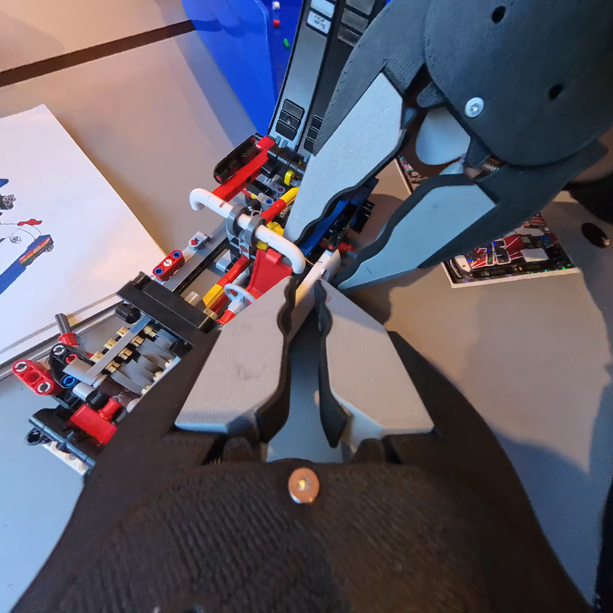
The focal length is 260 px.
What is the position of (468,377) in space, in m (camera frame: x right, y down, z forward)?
(0.128, 0.056, 0.202)

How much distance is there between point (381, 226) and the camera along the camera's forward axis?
245mm

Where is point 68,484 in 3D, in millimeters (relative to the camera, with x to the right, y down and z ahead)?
(-124, 92, 134)

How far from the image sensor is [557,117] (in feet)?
0.28

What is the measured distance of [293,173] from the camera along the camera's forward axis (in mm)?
178

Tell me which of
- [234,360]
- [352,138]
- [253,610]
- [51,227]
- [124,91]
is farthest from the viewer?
[124,91]

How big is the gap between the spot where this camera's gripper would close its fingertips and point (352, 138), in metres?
0.07

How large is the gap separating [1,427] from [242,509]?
0.583ft

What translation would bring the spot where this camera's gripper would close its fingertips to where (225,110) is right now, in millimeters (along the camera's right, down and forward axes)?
(-83, -188, 114)

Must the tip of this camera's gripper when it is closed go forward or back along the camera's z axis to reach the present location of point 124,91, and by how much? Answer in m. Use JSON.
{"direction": "forward", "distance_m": 0.097}

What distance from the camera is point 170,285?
166 millimetres

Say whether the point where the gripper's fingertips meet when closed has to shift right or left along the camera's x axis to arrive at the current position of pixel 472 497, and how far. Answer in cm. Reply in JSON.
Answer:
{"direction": "right", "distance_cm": 3.3}

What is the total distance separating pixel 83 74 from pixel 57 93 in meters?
0.04

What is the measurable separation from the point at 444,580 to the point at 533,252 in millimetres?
331

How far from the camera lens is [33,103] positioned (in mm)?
223

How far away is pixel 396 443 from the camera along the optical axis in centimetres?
6.1

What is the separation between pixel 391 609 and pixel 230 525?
1.07 inches

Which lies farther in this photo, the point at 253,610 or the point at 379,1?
the point at 379,1

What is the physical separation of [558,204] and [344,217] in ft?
1.03

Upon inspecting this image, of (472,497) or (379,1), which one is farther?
(379,1)

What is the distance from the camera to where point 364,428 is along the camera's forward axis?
0.215 ft

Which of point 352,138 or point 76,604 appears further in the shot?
point 352,138

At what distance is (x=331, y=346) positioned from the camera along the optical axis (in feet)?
0.29

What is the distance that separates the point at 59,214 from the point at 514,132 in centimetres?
27.1

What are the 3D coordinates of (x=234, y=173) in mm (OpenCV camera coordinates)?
(-47, -86, 167)

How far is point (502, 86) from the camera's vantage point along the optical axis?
0.288 feet

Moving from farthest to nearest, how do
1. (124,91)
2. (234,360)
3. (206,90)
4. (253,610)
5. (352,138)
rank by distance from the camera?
(206,90) > (124,91) > (352,138) > (234,360) > (253,610)
